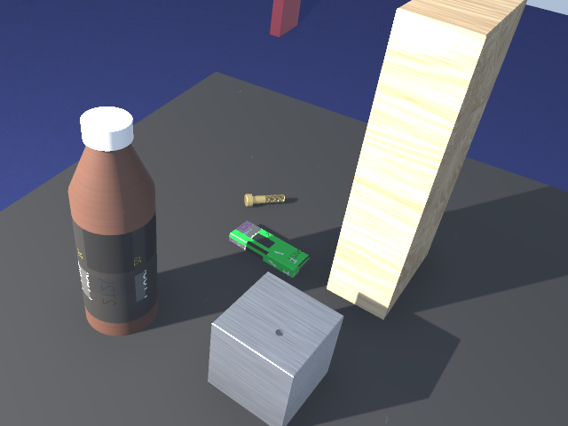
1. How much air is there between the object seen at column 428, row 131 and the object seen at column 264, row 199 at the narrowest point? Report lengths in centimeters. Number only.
9.1
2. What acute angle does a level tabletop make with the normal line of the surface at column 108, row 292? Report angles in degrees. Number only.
0
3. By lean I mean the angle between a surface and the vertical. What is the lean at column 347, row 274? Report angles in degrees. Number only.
0
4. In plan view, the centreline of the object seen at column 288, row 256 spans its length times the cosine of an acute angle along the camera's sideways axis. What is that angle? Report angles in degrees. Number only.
35
